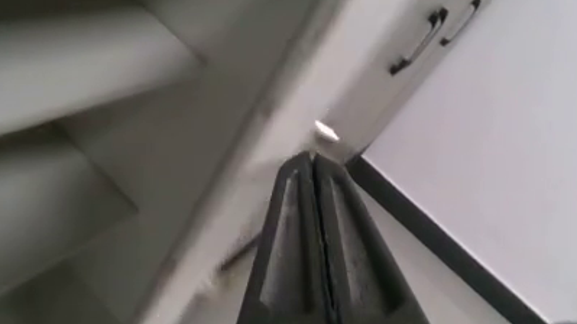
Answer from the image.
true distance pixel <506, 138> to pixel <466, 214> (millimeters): 177
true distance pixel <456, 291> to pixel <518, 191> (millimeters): 267
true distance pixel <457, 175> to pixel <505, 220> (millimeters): 125
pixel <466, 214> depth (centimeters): 95.7
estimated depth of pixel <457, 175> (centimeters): 94.2
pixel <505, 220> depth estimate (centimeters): 92.0
